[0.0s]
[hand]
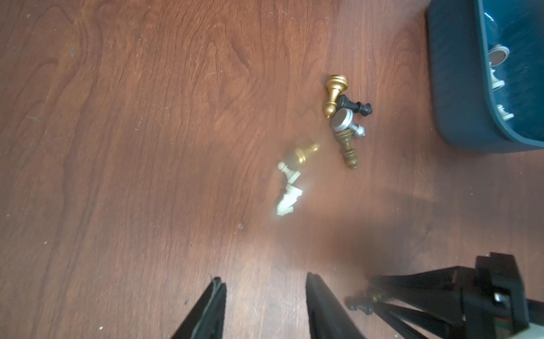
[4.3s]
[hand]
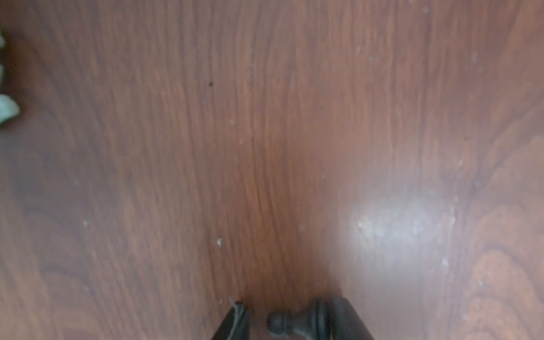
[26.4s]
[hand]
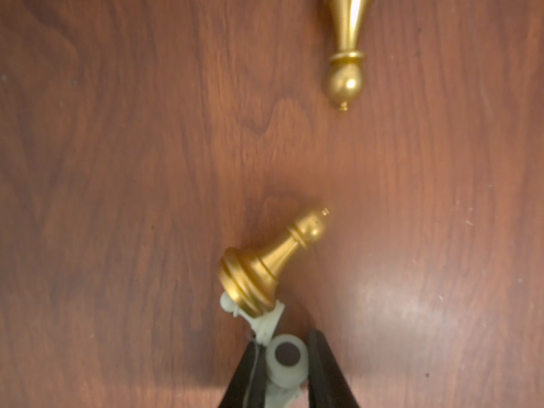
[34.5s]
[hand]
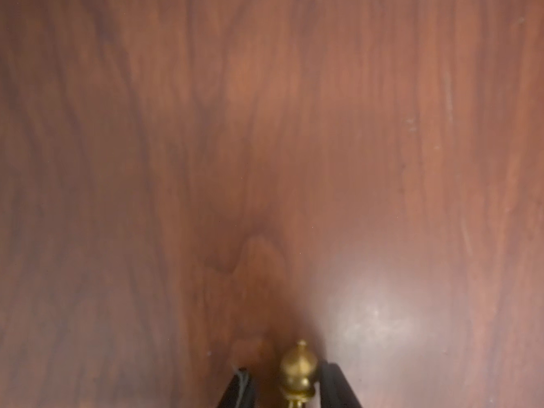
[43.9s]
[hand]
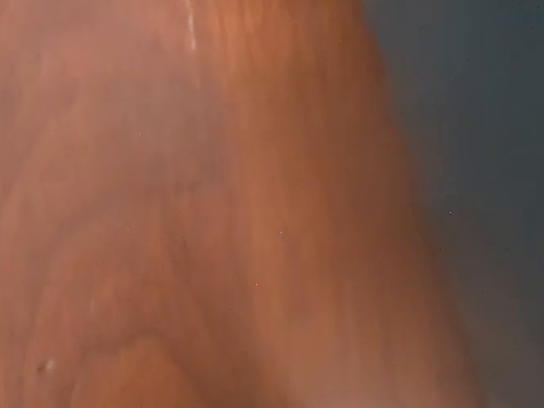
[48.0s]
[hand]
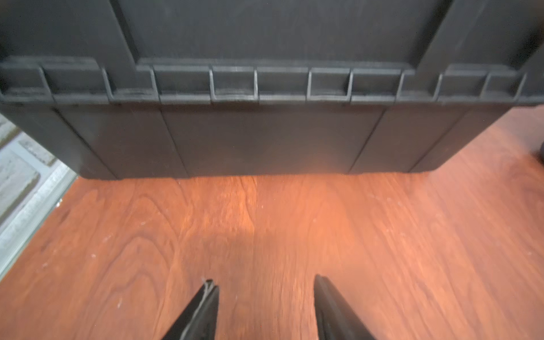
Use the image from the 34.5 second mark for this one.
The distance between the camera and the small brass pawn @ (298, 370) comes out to 0.088 meters.
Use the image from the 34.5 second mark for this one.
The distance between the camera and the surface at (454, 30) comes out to 0.086 meters.
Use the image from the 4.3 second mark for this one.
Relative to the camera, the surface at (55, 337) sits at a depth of 0.113 meters.
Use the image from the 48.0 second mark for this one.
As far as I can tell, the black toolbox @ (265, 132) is 0.152 meters from the camera.
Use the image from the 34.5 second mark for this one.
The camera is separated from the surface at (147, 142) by 0.088 meters.
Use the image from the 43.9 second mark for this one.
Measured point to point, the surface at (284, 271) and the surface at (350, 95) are 0.033 meters apart.
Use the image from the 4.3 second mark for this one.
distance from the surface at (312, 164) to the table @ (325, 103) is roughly 0.021 meters
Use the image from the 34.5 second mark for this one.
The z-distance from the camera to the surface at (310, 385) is 0.087 meters.
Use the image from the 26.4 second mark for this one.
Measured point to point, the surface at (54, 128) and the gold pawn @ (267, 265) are 0.101 meters apart.
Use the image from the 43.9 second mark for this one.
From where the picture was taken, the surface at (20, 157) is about 0.096 meters away.
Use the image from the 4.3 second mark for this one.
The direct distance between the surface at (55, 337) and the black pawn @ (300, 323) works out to 0.108 meters.
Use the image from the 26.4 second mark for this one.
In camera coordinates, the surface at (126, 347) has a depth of 0.107 meters.
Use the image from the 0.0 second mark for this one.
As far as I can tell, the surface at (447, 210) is 0.253 meters from the camera.
